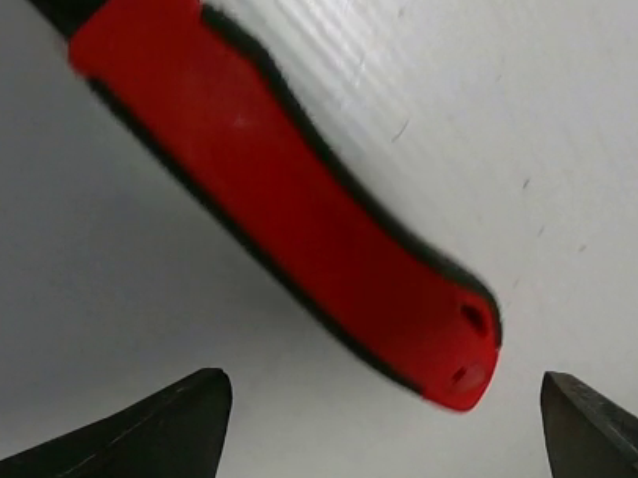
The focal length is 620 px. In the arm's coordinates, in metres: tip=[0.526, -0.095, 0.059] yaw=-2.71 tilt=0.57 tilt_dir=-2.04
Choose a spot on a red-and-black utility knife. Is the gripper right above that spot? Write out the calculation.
Red-and-black utility knife: at (308, 235)
Spot straight below the gripper: (349, 342)
Gap right in the picture: about -0.009 m
Gap up in the picture: about 0.033 m
Picture right, in the arm's axes = (cos(yaw), sin(yaw)) = (cos(-2.71), sin(-2.71)) = (-0.908, -0.418)
Picture up, in the arm's axes = (-sin(yaw), cos(yaw)) = (0.418, -0.908)
Move = gap right * picture right + gap up * picture up = -0.009 * (-0.908, -0.418) + 0.033 * (0.418, -0.908) = (0.022, -0.026) m
Goal = tip + move = (0.526, -0.095) + (0.022, -0.026) = (0.548, -0.121) m
Length of the move = sqrt(0.022^2 + (-0.026)^2) = 0.034 m
Lined up (within 0.02 m)? 0.034 >= 0.02, so no
